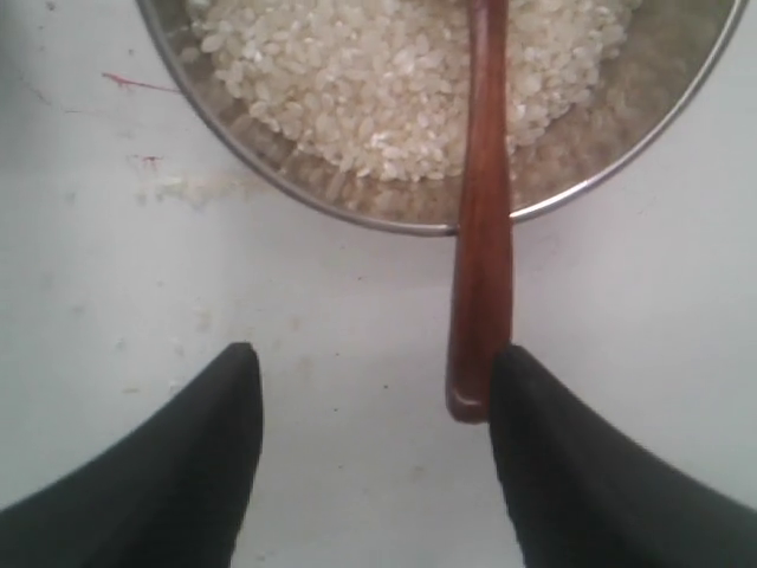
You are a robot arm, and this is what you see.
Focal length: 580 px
How far to go forward till I'm level with the spoon handle, in cm? about 3.0cm
How far laterally do the gripper fingers have to travel to be aligned with the spoon handle, in cm? right: 2.6cm
Tool frame: the spoon handle's up/down offset from the tool axis, in cm? up: 2.8cm
